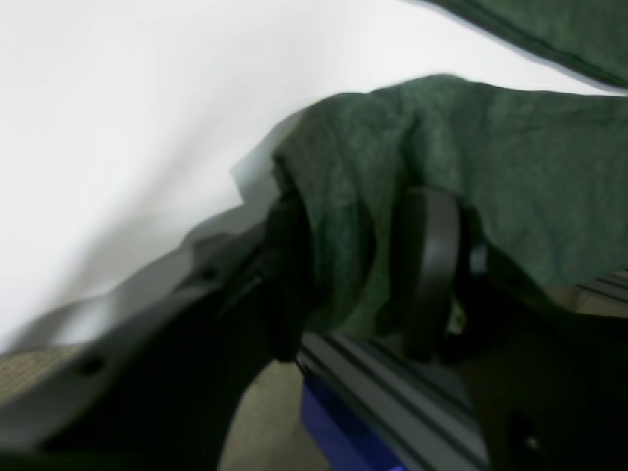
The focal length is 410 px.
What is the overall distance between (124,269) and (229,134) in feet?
0.13

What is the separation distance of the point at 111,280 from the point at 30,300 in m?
0.01

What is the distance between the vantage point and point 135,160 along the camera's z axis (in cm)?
9.3

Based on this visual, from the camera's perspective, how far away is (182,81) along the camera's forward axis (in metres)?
0.09

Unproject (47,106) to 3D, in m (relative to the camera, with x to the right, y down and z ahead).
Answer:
(-0.050, -0.025, 0.084)

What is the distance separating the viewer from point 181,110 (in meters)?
0.09

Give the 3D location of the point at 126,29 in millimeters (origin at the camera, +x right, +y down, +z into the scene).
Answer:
(-36, -41, 85)

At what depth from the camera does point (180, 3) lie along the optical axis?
0.09m

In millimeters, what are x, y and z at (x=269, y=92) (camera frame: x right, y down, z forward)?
(-10, -34, 100)

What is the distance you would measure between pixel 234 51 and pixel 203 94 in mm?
12

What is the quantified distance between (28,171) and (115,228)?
0.02m

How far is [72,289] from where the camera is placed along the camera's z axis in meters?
0.10

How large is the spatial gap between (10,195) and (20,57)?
2.6 cm

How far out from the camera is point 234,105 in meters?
0.10

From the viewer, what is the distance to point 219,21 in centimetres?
9.1

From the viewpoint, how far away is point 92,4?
0.08 meters

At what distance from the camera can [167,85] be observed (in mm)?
91

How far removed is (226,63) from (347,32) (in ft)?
0.11
